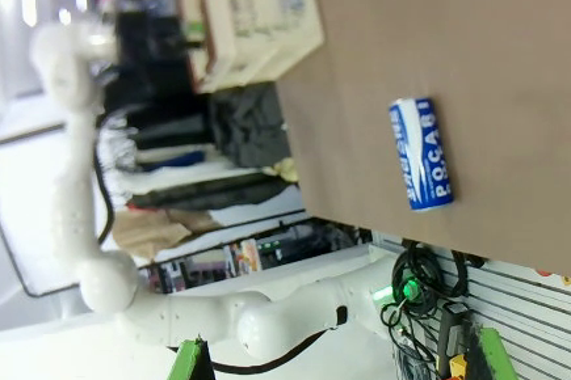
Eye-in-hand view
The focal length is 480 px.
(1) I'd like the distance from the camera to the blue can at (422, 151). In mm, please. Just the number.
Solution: 542
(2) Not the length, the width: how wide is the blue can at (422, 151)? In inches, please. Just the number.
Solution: 2.1
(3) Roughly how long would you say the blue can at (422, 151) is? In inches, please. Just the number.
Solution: 5.2
